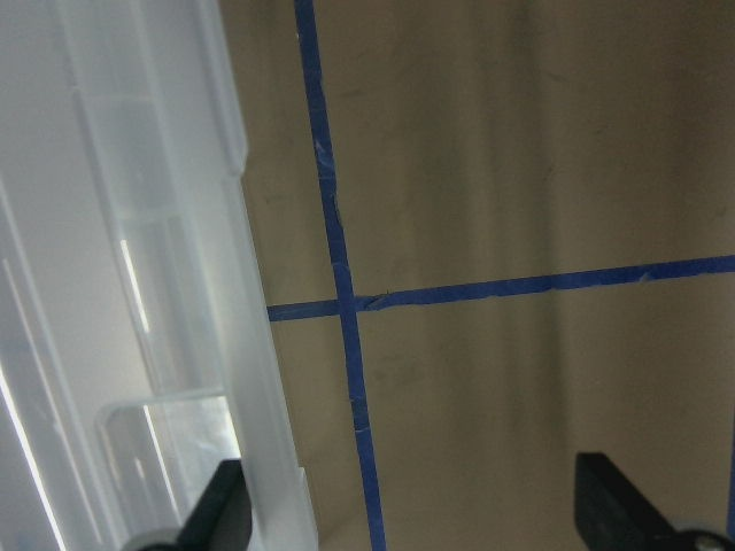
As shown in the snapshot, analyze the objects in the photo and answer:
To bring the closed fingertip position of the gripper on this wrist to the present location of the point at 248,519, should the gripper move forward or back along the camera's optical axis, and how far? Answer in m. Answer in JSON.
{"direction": "back", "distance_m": 0.018}

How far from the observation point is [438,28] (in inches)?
11.08

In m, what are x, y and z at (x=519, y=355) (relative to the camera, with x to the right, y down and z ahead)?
(0.092, 0.049, 0.327)

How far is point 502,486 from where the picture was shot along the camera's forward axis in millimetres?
351

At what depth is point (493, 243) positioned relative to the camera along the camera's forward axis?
310mm

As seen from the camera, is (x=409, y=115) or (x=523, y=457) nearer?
(x=409, y=115)

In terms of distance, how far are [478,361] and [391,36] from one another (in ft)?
0.64

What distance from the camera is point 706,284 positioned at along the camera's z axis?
0.31m

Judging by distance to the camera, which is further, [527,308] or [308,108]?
[527,308]

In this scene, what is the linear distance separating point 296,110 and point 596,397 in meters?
0.25

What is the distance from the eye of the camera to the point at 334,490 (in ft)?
1.17

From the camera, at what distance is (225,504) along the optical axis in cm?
12.3

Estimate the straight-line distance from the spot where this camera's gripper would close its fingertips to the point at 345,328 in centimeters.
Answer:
17.0

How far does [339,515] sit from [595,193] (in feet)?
0.86

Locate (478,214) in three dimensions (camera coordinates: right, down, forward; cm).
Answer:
(6.2, -3.5, 30.6)

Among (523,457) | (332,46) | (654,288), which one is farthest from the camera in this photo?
(523,457)

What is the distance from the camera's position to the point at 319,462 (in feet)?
1.15

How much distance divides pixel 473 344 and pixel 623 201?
0.12 meters

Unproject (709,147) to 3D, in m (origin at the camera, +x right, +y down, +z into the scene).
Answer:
(0.187, -0.070, 0.292)

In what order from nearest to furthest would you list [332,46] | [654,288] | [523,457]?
[332,46] < [654,288] < [523,457]

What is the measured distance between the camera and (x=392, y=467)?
35.0cm

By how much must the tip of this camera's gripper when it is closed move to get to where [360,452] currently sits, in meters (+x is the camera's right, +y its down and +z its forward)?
(-0.018, 0.058, 0.187)

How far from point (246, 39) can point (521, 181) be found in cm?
16.9

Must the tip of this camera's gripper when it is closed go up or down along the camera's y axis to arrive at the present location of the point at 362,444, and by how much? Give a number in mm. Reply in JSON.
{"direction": "down", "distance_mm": 52}

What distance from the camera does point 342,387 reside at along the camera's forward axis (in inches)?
13.22

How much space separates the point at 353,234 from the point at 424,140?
0.07 m

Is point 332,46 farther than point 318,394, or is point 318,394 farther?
point 318,394
